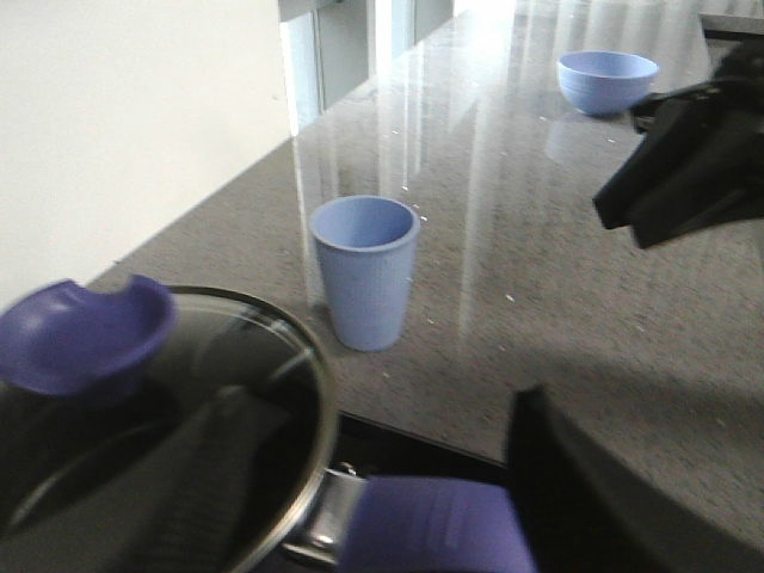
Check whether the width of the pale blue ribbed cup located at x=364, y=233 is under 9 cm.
Yep
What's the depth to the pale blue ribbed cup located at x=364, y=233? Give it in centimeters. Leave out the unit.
49.2
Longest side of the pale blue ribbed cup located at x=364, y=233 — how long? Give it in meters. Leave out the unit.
0.127
